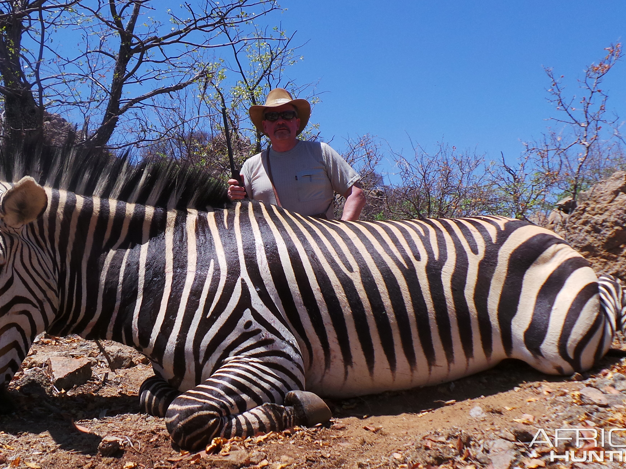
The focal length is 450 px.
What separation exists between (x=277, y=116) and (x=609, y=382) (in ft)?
12.5

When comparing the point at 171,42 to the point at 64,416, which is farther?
the point at 171,42

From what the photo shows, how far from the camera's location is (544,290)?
318cm

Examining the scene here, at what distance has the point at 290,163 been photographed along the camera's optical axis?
16.4 feet

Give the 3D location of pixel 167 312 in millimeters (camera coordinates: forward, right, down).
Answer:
(2708, -908, 486)

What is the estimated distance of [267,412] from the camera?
2.51 meters

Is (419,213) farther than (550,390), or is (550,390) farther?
(419,213)

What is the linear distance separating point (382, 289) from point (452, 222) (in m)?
0.95

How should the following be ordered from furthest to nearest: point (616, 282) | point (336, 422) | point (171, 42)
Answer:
point (171, 42), point (616, 282), point (336, 422)

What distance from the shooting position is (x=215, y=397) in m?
2.42

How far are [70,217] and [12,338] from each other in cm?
82

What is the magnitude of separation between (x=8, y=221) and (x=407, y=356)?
2640 millimetres

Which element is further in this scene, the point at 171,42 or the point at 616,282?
the point at 171,42

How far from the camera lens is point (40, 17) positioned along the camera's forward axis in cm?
638

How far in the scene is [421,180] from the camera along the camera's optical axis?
9.32 metres

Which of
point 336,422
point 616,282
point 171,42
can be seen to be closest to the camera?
point 336,422

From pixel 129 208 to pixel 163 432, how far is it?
1.46 metres

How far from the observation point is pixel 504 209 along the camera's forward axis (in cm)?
897

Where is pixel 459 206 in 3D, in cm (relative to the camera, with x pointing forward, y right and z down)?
(912, 287, -57)

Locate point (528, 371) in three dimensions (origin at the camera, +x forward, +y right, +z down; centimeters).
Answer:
(332, 152, 98)

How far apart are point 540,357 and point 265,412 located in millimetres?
1906

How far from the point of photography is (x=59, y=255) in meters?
2.76

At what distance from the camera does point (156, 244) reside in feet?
9.60
